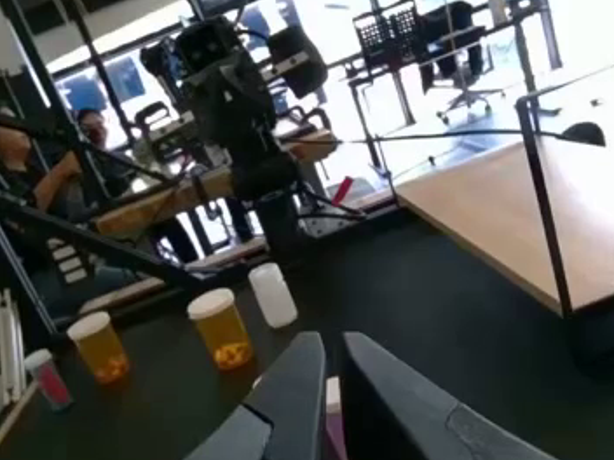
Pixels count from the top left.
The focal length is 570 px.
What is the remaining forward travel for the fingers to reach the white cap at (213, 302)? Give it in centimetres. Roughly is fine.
41 cm.
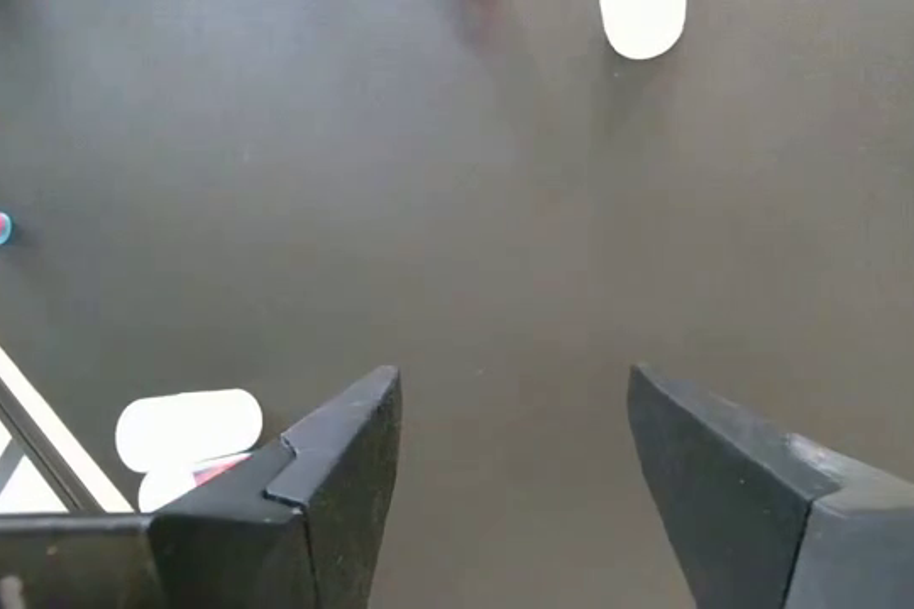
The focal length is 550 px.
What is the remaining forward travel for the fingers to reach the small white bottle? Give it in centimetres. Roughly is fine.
16 cm.
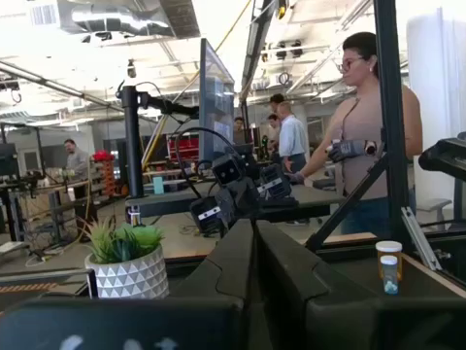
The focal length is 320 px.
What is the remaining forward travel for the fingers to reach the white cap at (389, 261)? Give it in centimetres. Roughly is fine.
30 cm.
